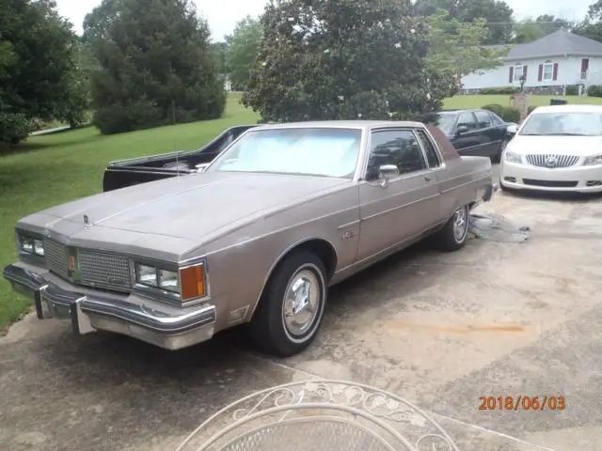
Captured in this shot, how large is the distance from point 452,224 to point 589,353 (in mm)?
2547

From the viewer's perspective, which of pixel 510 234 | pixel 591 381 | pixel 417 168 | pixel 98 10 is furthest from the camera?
pixel 98 10

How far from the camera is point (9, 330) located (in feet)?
14.5

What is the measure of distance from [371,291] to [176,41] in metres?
25.6

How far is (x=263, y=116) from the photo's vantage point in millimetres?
12336

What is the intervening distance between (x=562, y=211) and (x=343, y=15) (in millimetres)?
5961

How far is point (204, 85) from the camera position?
29.2 metres

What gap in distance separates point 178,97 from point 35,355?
26.4 metres

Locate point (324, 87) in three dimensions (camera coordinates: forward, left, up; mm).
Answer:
(11312, -502, 2885)

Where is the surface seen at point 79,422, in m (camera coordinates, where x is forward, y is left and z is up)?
(3.07, 1.26, -1.12)

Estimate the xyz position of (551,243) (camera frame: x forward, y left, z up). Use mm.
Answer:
(6543, -3035, -222)

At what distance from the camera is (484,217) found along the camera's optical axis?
7910mm

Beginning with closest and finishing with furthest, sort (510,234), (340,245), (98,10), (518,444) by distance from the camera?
(518,444), (340,245), (510,234), (98,10)

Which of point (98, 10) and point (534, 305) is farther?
point (98, 10)

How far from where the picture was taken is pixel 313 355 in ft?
12.5

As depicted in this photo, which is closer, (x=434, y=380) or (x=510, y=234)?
(x=434, y=380)

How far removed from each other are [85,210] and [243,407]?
1.80 meters

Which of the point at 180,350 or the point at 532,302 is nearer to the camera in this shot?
the point at 180,350

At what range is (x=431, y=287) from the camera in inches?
201

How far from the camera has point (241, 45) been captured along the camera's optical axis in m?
46.0

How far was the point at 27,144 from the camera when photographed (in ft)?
79.1

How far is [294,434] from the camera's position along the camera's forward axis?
2.03 m

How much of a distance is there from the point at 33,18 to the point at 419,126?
421 inches
